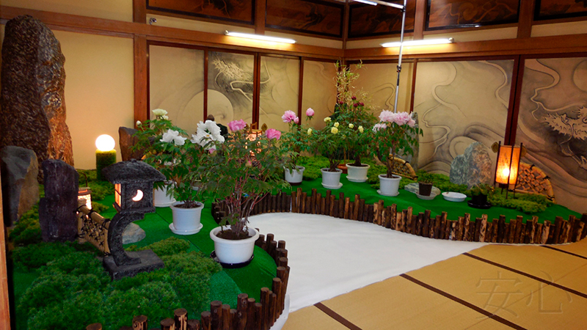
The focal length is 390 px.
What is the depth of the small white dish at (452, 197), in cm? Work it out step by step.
Edge pixels: (441, 194), (466, 196)
Real span ≈ 34.3 cm
Apparent span = sqrt((466 - 441)^2 + (196 - 194)^2) = 25 px
Distance from the camera = focal length * real span / apparent span = 390 * 34.3 / 25 = 535.1 cm
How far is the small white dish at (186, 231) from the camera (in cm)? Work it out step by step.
Edge pixels: (168, 227), (202, 227)
Real span ≈ 29.9 cm
Apparent span = 202 - 168 = 34 px
Distance from the camera = focal length * real span / apparent span = 390 * 29.9 / 34 = 343.0 cm
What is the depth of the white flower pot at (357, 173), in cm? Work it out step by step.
Edge pixels: (346, 166), (370, 166)
Real span ≈ 36.1 cm
Apparent span = 370 - 346 = 24 px
Distance from the camera = focal length * real span / apparent span = 390 * 36.1 / 24 = 586.6 cm
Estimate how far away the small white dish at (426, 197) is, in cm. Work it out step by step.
Edge pixels: (416, 196), (437, 195)
Real span ≈ 27.5 cm
Apparent span = sqrt((437 - 416)^2 + (196 - 195)^2) = 21 px
Distance from the camera = focal length * real span / apparent span = 390 * 27.5 / 21 = 510.7 cm
